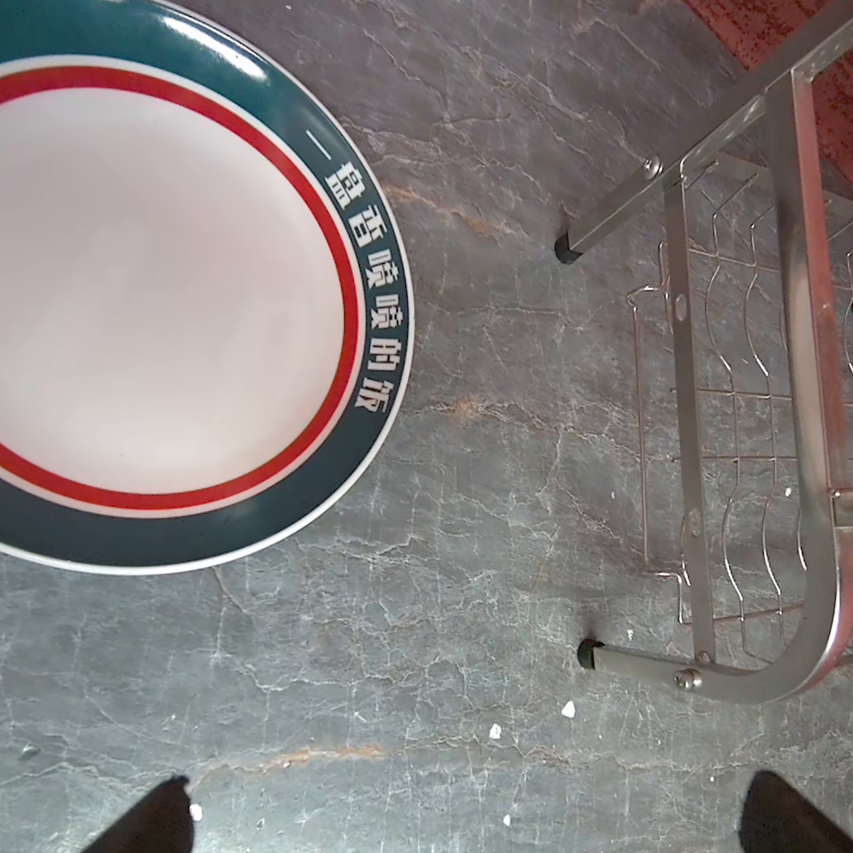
From the point of view of a person staring straight into this camera, is the dish rack at <758, 542> toward their left or right? left
Pushing the plate at <79, 266> from its left side in the image, would it travel toward the middle or the edge of the photo? the middle
Would the plate at <79, 266> sit on the left once the photo is rotated through 180 degrees? no
